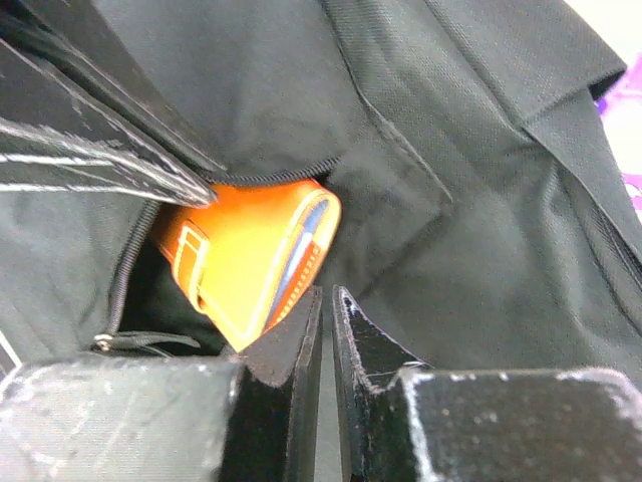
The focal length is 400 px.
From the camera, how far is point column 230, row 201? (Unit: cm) 15.4 cm.
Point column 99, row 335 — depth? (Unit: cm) 18.6 cm.
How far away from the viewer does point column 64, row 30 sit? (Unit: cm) 7.6 cm.
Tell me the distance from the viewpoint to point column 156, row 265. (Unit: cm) 20.6 cm.
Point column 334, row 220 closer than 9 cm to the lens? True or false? False.
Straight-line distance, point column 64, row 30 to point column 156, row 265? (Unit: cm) 14.6 cm.
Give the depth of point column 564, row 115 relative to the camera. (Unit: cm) 13.0 cm.
